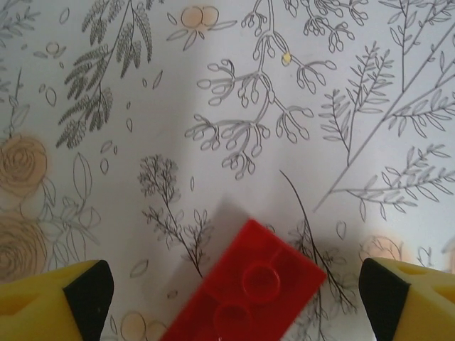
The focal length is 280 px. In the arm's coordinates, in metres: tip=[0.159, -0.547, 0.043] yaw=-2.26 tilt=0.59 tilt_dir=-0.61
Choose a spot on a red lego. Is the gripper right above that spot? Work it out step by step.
Red lego: pixel (254, 291)
Where the gripper would land: (235, 271)
Offset right in the image ≈ 0.006 m
Offset up in the image ≈ -0.006 m
Image right, in the arm's axes = (cos(yaw), sin(yaw)) = (cos(-2.26), sin(-2.26)) = (-0.636, -0.772)
Image up, in the arm's axes = (-sin(yaw), cos(yaw)) = (0.772, -0.636)
Move = offset right × image right + offset up × image up = 0.006 × (-0.636, -0.772) + (-0.006) × (0.772, -0.636) = (-0.008, -0.001) m
Target = tip + move = (0.159, -0.547) + (-0.008, -0.001) = (0.151, -0.548) m
Distance to move = √((-0.008)² + (-0.001)²) = 0.008 m
Lined up (within 0.02 m)? 0.008 < 0.02, so yes
